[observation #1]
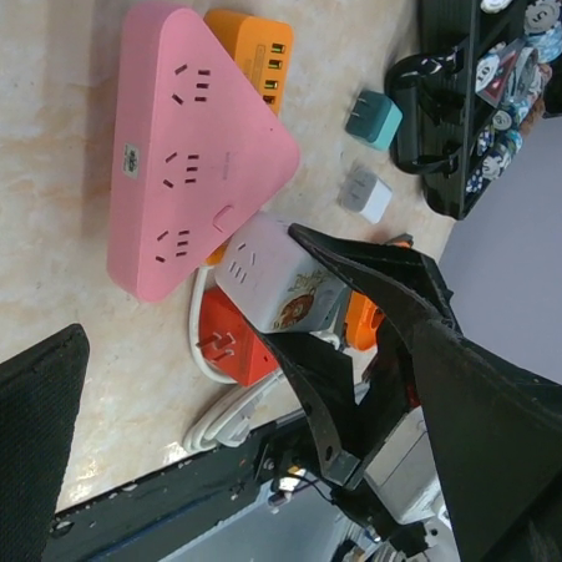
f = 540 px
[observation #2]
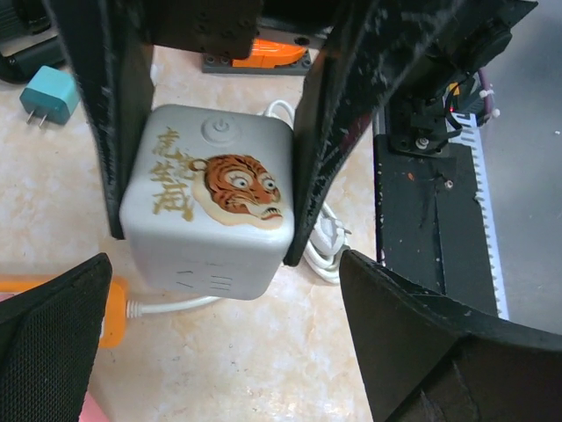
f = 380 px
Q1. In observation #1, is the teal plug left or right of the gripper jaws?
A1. right

